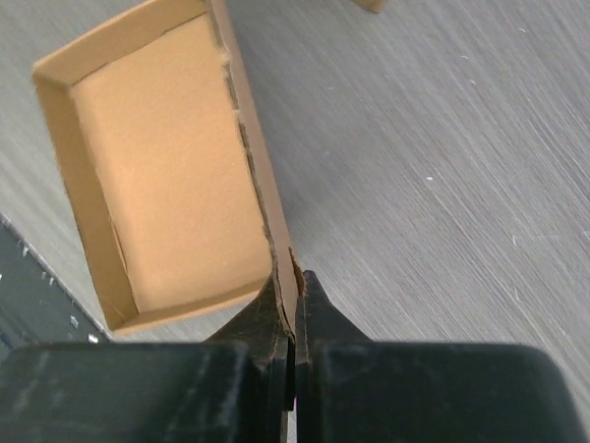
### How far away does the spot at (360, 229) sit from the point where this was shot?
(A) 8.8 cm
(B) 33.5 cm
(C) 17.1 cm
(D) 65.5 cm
B

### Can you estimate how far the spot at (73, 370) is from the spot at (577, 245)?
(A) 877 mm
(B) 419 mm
B

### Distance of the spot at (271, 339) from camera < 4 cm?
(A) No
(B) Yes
A

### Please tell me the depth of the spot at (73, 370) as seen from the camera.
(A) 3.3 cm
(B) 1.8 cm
A

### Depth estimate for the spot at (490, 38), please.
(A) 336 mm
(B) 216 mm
A

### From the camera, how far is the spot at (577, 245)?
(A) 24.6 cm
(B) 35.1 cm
B

